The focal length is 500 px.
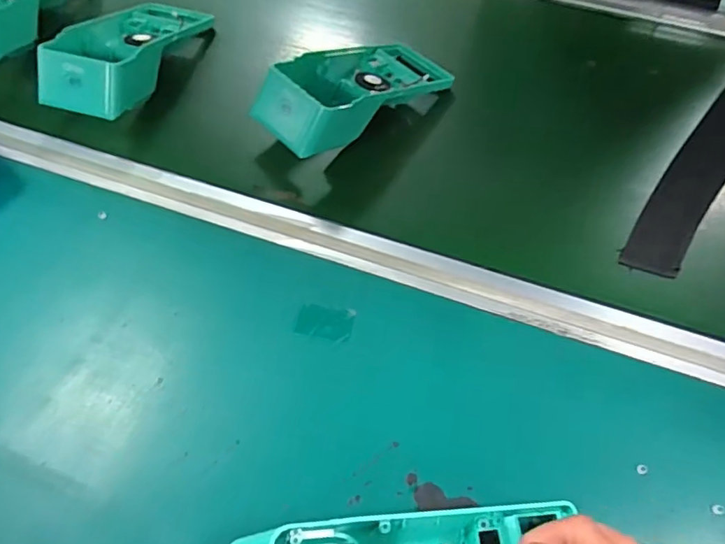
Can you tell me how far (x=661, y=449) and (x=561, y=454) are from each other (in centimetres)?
5.7

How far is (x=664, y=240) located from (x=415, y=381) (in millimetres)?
182

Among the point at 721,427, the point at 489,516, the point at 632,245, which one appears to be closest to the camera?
the point at 632,245

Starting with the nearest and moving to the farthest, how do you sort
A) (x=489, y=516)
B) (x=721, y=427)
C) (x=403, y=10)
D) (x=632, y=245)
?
1. (x=632, y=245)
2. (x=489, y=516)
3. (x=721, y=427)
4. (x=403, y=10)

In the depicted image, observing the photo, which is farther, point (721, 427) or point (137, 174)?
point (137, 174)

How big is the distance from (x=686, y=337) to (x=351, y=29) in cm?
87.1

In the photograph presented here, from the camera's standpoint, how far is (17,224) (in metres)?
0.396

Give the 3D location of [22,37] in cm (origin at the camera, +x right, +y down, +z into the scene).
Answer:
(-33.9, -23.4, 50.7)

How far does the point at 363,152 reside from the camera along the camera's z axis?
1.471ft

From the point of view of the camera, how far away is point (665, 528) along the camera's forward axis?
0.919ft

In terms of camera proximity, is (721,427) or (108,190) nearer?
(721,427)

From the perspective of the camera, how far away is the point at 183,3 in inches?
33.73

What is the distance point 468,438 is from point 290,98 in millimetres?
297

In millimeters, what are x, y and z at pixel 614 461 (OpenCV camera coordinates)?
(155, 117, 304)

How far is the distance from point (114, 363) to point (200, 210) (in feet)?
0.459

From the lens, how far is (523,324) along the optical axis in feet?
1.163

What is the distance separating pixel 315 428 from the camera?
324mm

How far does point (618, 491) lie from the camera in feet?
0.967

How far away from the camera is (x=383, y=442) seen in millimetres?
327

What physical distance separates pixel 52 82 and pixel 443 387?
1.353ft

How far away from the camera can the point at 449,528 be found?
0.271 m

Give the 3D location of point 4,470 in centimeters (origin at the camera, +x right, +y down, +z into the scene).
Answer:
(-21.4, 11.9, 30.4)

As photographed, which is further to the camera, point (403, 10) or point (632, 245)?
point (403, 10)
